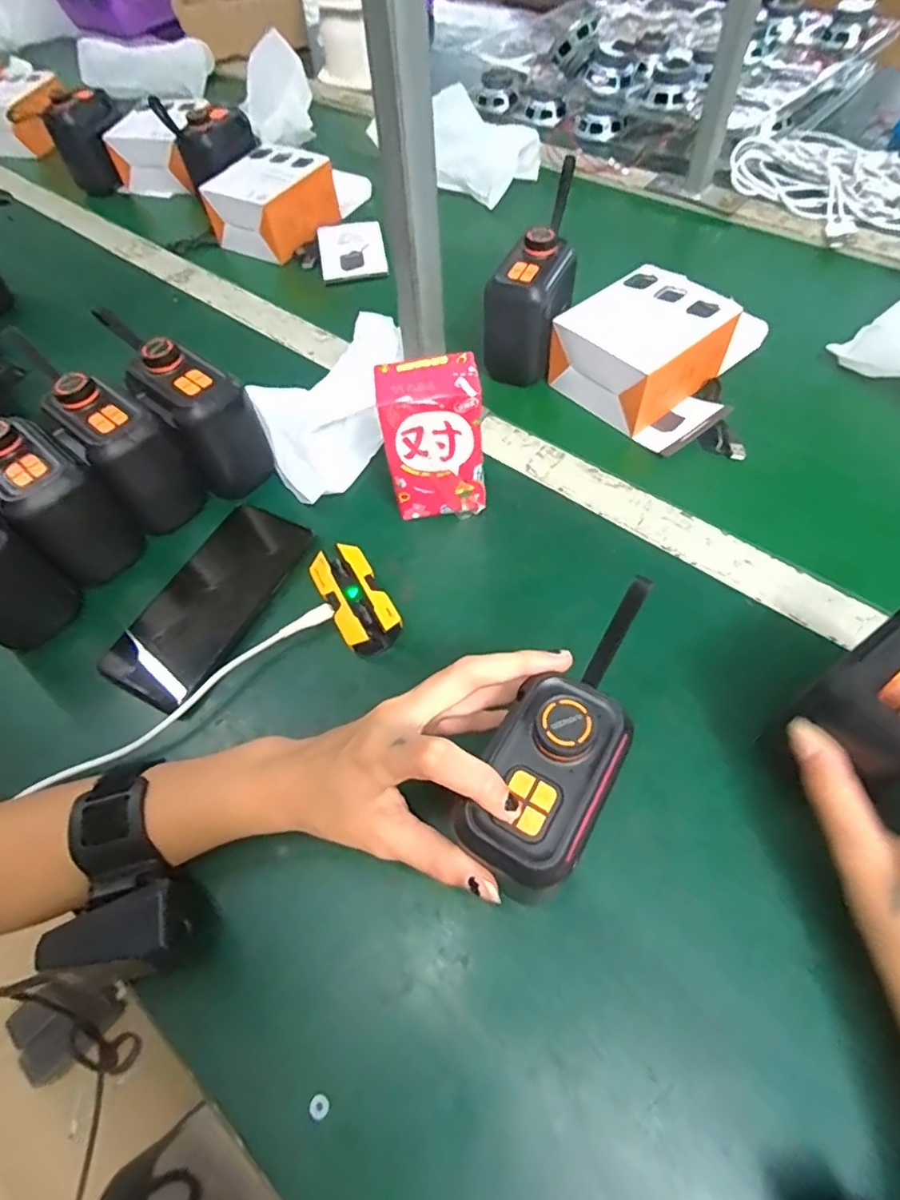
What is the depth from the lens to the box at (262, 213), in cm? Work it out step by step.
Edge pixels: (202, 203), (339, 203)
Actual size across the line of sight ≈ 15.2 cm
Apparent size = 339 − 202 = 137 px
Focal length ≈ 590 px
Depth = focal length × actual size / apparent size = 590 × 15.2 / 137 = 65.5 cm
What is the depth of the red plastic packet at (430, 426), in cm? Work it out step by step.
Edge pixels: (423, 358), (446, 514)
Actual size across the line of sight ≈ 10.8 cm
Apparent size = √((446 − 423)² + (514 − 358)²) = 158 px
Depth = focal length × actual size / apparent size = 590 × 10.8 / 158 = 40.3 cm
